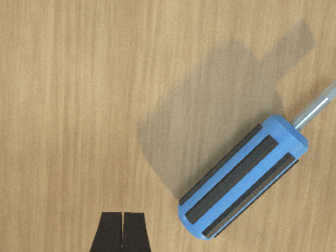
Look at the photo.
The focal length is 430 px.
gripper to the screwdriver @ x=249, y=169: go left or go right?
Right!

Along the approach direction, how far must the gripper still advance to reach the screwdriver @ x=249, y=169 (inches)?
About 2.5 in.

